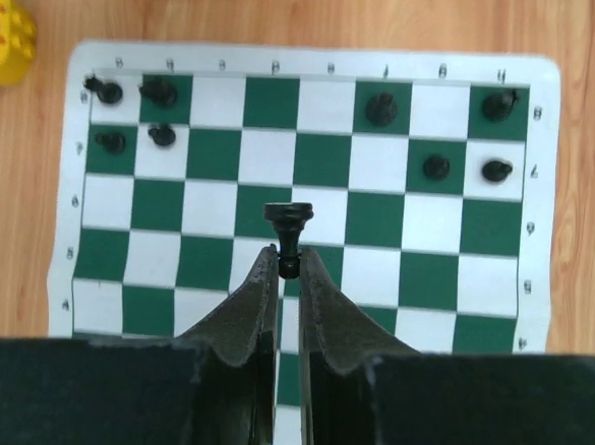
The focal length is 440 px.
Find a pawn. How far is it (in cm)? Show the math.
Location: (105, 88)
Opposite edges: (84, 80), (121, 98)
Size in pixels = √((121 - 84)² + (98 - 80)²) = 41 px
Real size ≈ 2.7 cm
Depth = focal length × real size / size in pixels = 440 × 2.7 / 41 = 29.0 cm
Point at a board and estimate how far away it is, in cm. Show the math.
Location: (431, 246)
Opposite edges: (59, 186), (554, 207)
Size in pixels = √((554 - 59)² + (207 - 186)²) = 495 px
Real size ≈ 33.5 cm
Depth = focal length × real size / size in pixels = 440 × 33.5 / 495 = 29.8 cm
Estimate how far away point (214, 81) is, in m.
0.303
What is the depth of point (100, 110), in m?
0.311
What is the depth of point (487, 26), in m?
0.287
